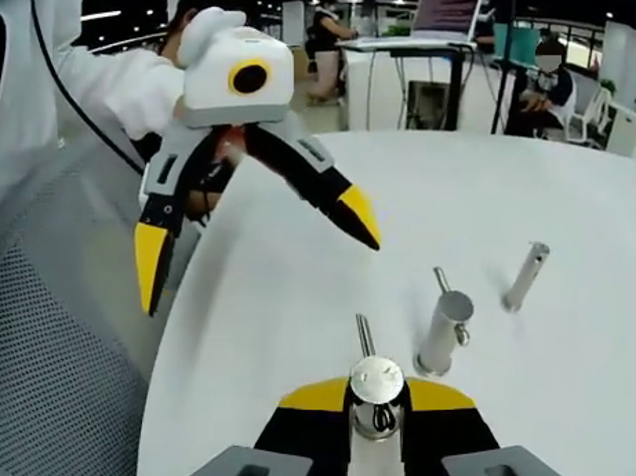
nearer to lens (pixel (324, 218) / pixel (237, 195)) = pixel (324, 218)
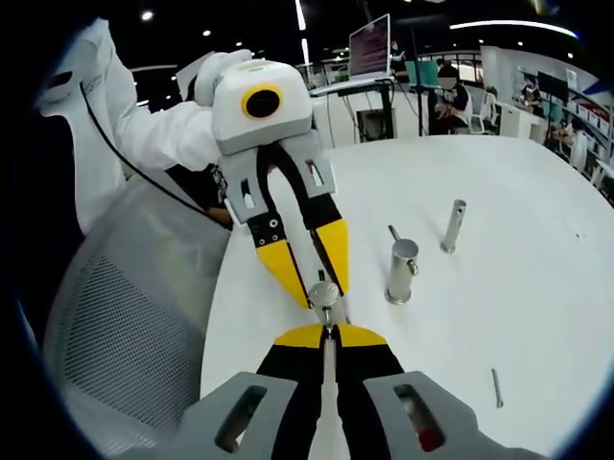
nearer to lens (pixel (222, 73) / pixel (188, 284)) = pixel (222, 73)
